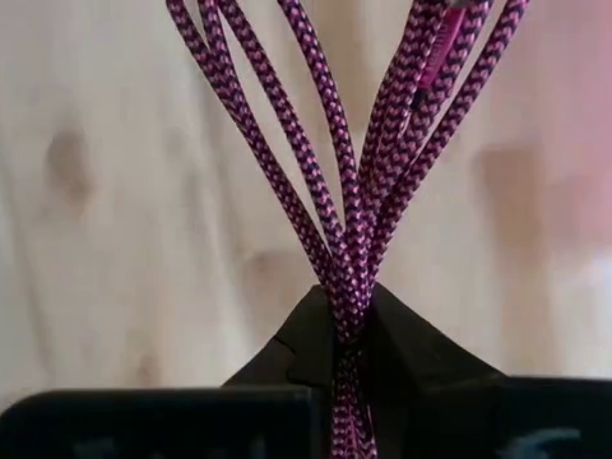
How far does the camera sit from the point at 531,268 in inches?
8.72

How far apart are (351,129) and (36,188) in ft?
0.498

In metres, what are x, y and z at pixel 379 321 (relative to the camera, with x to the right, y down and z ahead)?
(0.014, 0.018, 0.081)

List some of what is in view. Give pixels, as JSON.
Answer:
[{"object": "dark red braided cable", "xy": [343, 149]}]

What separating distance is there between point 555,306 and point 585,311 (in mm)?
19

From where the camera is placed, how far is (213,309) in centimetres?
20.1

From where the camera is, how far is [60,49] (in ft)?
0.625

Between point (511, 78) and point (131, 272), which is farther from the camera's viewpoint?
point (511, 78)

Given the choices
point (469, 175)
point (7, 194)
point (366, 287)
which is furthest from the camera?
point (469, 175)

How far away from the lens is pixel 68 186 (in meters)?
0.192

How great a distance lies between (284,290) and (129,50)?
0.137 metres

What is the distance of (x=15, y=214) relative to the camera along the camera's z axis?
0.189 meters

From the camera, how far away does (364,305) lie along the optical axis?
0.089 meters

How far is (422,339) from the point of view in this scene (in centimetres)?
7.3

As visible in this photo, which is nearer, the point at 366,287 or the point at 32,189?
the point at 366,287

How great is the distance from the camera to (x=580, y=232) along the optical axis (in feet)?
0.738

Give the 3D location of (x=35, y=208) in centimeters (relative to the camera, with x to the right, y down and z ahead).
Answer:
(-12.6, -1.0, 19.0)

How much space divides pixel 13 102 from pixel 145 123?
0.196 feet
